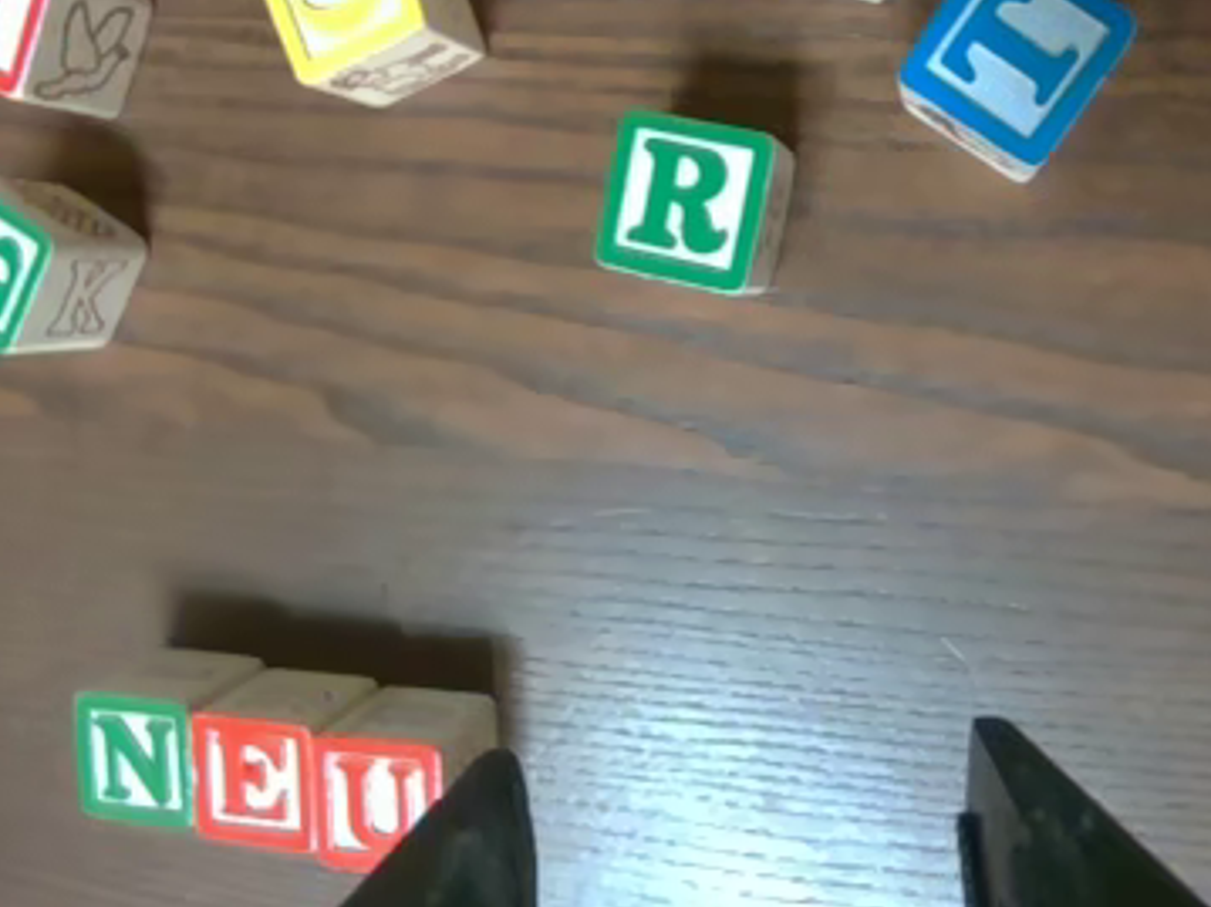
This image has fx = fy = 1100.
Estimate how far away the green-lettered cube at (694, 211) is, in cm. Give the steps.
Real size ≈ 2.9 cm
Opposite edges: (681, 281), (712, 126)
Apparent size = √((712 − 681)² + (281 − 126)²) = 158 px
Depth = focal length × real size ÷ apparent size = 1100 × 2.9 ÷ 158 = 20.2 cm
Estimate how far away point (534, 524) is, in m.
0.25
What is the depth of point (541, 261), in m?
0.24
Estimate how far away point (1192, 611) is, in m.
0.22
